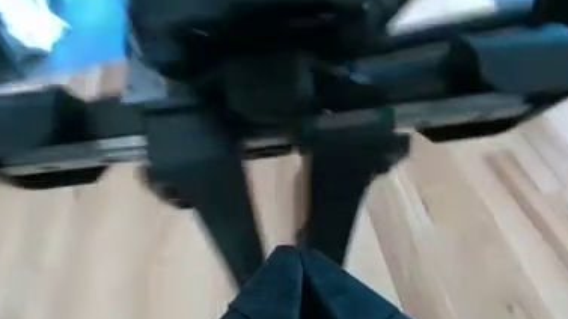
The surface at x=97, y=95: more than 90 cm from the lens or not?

Nope.

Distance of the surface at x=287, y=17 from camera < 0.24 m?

Yep.

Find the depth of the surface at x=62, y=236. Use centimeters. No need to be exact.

43

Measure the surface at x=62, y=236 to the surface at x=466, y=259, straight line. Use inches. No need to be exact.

13

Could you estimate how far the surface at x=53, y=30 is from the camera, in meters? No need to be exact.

2.79

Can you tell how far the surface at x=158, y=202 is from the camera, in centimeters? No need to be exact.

44

